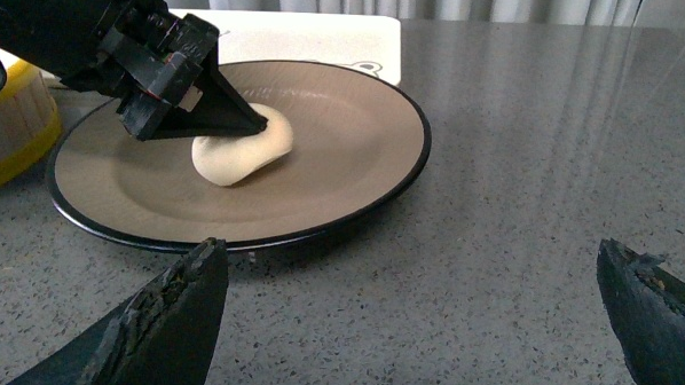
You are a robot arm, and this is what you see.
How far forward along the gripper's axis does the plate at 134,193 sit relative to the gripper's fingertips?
The approach-axis offset between the TCP and the plate at 134,193 is 132 mm.
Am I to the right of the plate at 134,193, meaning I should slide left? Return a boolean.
true
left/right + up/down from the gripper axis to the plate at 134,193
In the end effector's frame, pointing the fingers straight at the plate at 134,193 calls for a shift of 138 mm to the left and 79 mm down.
